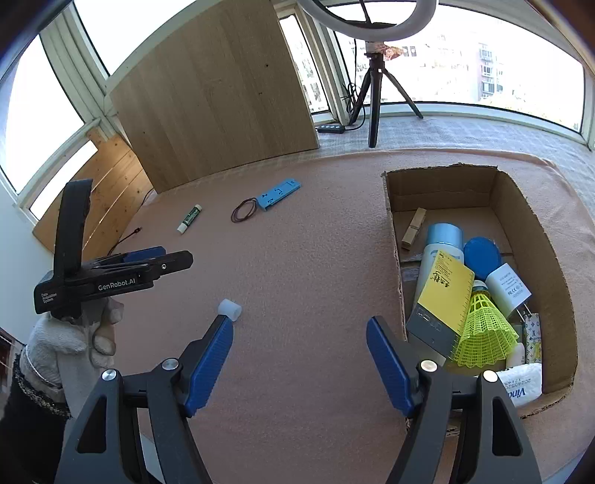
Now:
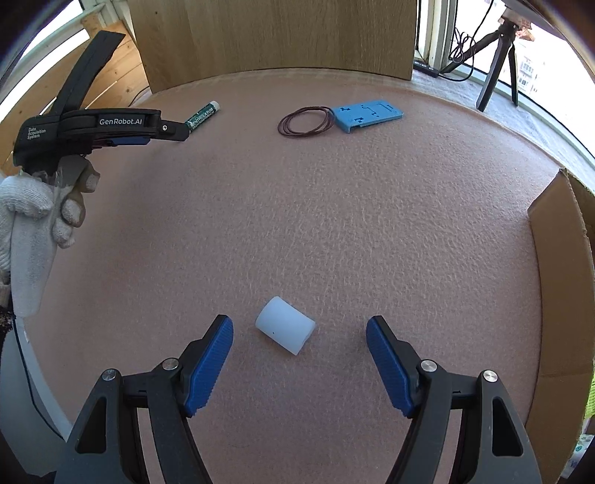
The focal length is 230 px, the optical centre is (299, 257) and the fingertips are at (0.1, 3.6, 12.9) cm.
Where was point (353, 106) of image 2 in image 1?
[269, 191]
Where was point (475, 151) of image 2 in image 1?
[349, 188]
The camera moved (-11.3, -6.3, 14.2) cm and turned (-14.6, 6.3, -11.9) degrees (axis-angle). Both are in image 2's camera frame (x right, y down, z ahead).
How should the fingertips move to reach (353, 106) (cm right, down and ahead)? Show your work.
In image 1: (269, 191)
Lens distortion: too large to triangulate
Estimated depth ≈ 19.7 cm
Right of the camera ≈ 5.7 cm
Down from the camera ≈ -15.9 cm
From the fingertips = (right, down, depth) - fingertips = (5.7, -15.9, 19.7) - (0.1, 3.6, 12.9) = (5.6, -19.5, 6.8) cm
Between the fingers? no
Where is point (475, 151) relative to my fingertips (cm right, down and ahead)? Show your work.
In image 1: (349, 188)
Lens distortion: too large to triangulate
Estimated depth ≈ 16.6 cm
Right of the camera ≈ 18.4 cm
Down from the camera ≈ -11.1 cm
From the fingertips = (right, down, depth) - fingertips = (18.4, -11.1, 16.6) - (0.1, 3.6, 12.9) = (18.3, -14.7, 3.7) cm
Between the fingers? no
